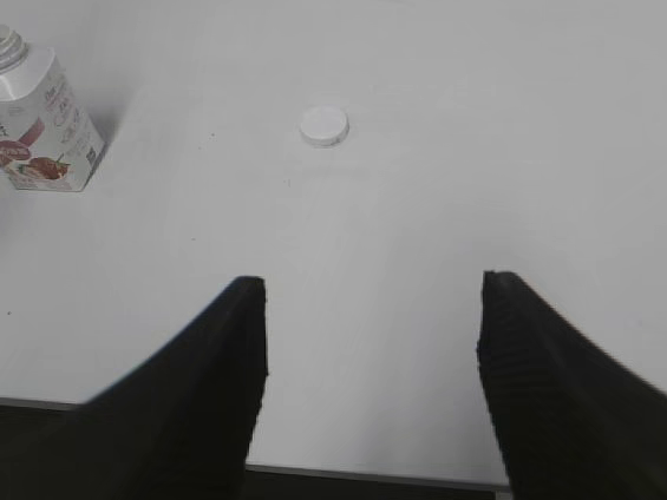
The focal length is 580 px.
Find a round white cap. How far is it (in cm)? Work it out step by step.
Pixel: (324, 127)
Edge pixels: (300, 126), (348, 126)
Span in the image = 348 - 300 = 48 px
Physical span ≈ 4.0 cm
Depth = focal length · physical span / span in the image = 580 · 4.0 / 48 = 48.3 cm
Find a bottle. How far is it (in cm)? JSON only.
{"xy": [51, 143], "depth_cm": 39.2}
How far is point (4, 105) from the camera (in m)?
0.351
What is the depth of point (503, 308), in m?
0.103
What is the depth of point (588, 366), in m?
0.083
